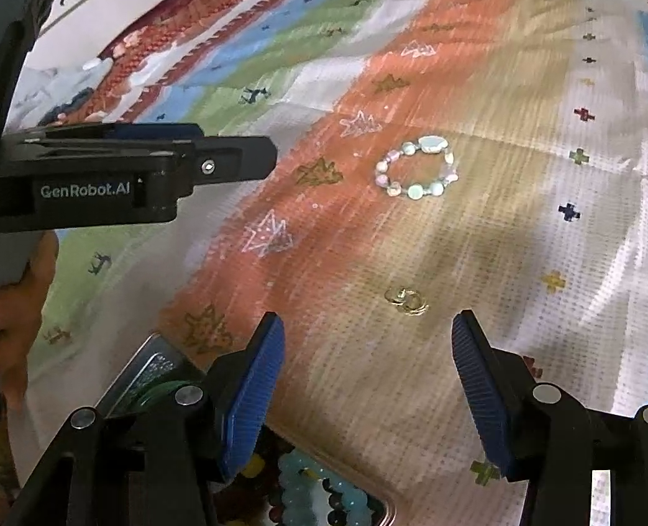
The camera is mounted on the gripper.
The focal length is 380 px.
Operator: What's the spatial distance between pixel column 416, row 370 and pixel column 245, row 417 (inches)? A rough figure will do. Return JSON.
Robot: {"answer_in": 5}
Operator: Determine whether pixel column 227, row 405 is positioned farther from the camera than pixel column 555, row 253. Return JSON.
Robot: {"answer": false}
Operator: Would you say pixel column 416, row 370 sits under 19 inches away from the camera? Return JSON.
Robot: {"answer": true}
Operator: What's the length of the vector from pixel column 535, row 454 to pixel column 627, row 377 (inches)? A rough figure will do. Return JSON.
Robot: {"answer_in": 6}
